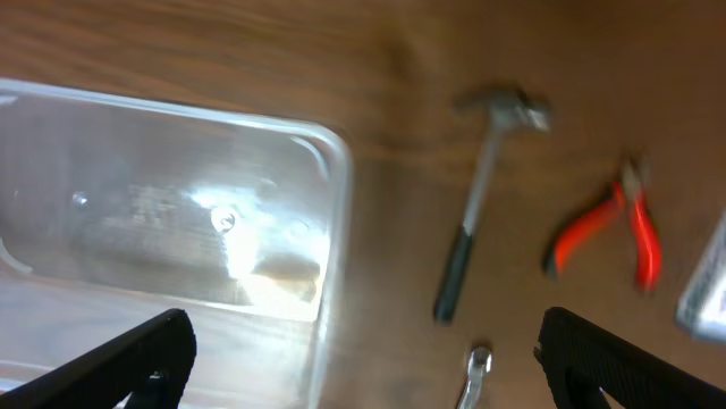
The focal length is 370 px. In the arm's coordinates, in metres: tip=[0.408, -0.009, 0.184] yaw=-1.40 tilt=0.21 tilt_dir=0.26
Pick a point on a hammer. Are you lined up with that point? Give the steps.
Hammer: at (457, 266)
Where the gripper would land: (366, 192)
Offset right in the image ≈ 0.071 m
Offset up in the image ≈ -0.057 m
Image right, in the arm's axes = (cos(yaw), sin(yaw)) = (cos(-1.40), sin(-1.40)) = (0.170, -0.985)
Image up, in the arm's axes = (-sin(yaw), cos(yaw)) = (0.985, 0.170)
Move = offset right · image right + offset up · image up = 0.071 · (0.170, -0.985) + (-0.057) · (0.985, 0.170) = (-0.044, -0.080) m
New position = tip + move = (0.408, -0.009) + (-0.044, -0.080) = (0.364, -0.089) m
Length of the move = √((-0.044)² + (-0.080)²) = 0.091 m
Lined up (within 0.02 m)? 0.091 ≥ 0.02, so no
